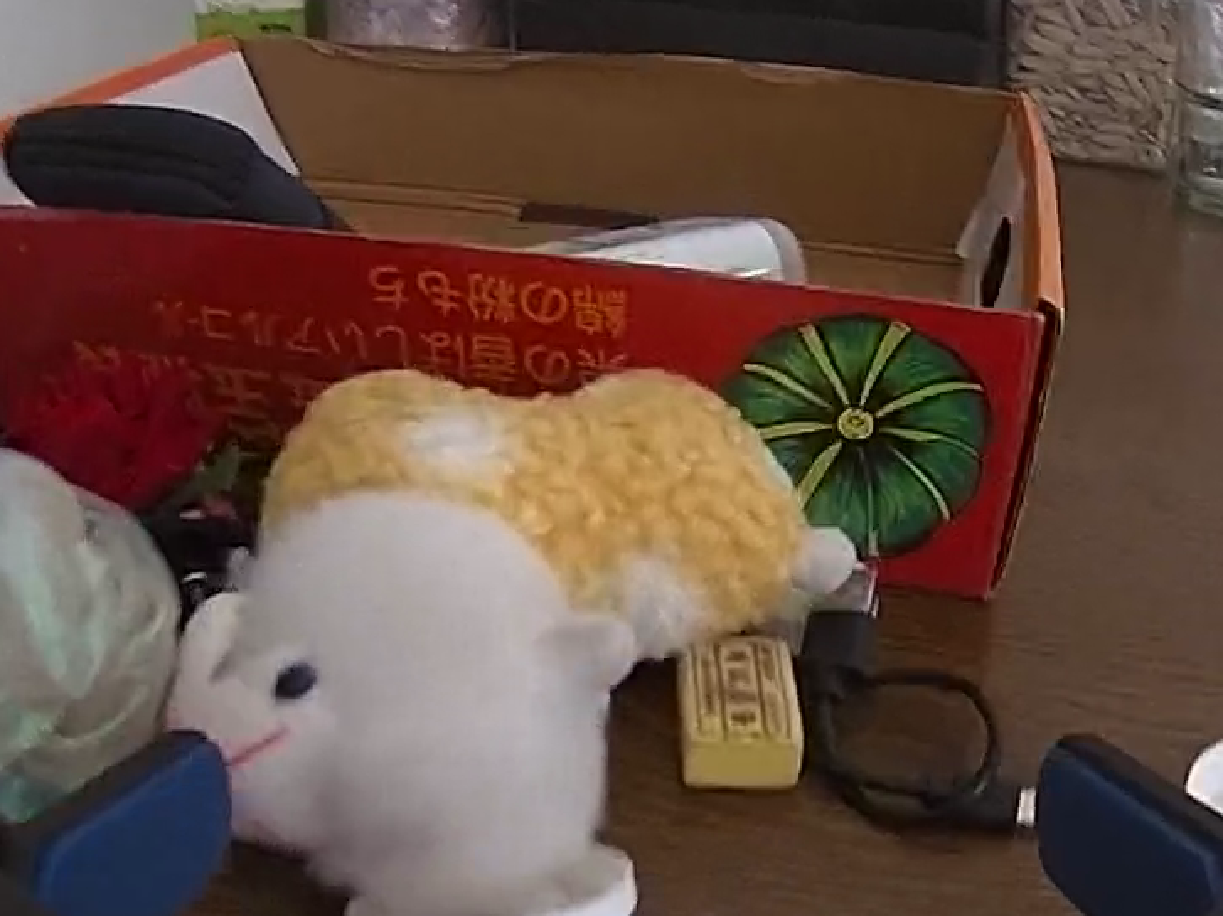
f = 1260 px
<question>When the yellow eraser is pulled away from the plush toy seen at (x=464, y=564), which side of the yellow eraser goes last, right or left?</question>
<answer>Left</answer>
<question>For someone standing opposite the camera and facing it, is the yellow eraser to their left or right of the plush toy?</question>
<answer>Left</answer>
